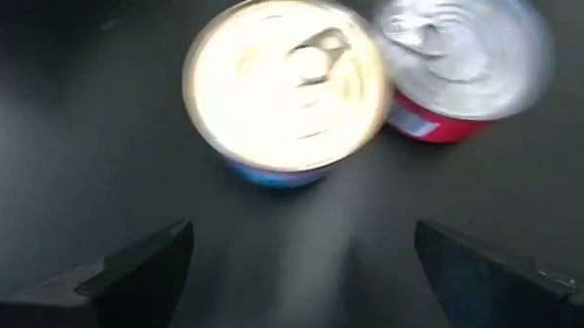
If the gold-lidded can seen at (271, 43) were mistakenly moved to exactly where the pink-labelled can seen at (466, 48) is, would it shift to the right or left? right
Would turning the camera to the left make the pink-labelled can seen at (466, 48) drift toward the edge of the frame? yes
